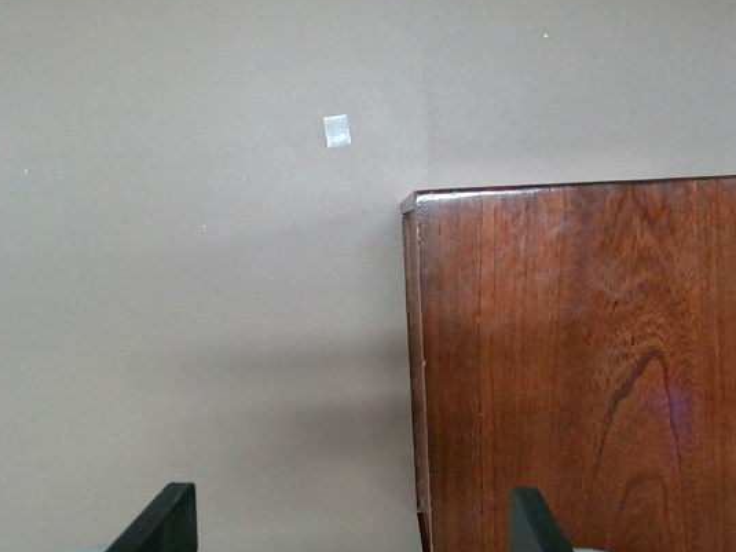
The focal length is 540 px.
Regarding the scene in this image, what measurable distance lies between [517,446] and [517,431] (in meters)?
0.011

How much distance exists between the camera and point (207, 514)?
1.904ft

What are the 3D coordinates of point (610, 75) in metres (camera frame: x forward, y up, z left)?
(0.536, 0.203, -0.245)

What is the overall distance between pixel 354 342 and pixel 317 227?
0.125 m

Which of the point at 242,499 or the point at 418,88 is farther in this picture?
the point at 242,499

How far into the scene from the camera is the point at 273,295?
559 mm

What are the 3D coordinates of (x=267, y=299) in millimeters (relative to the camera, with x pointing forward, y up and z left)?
(559, -25, 104)

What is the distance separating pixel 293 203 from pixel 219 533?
0.371 meters

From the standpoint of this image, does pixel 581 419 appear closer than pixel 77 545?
Yes

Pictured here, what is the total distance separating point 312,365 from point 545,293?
0.292 m

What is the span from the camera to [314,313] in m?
0.560

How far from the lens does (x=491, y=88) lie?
1.765ft

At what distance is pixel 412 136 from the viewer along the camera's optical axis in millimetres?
543

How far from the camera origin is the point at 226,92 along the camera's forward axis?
0.540 meters

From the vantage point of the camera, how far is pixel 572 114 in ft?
1.771

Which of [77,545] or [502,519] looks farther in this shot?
[77,545]

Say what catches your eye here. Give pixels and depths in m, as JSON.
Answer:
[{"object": "counter", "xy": [178, 303], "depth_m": 0.560}, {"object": "box", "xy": [604, 387], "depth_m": 0.353}]

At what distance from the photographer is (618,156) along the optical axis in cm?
54.3
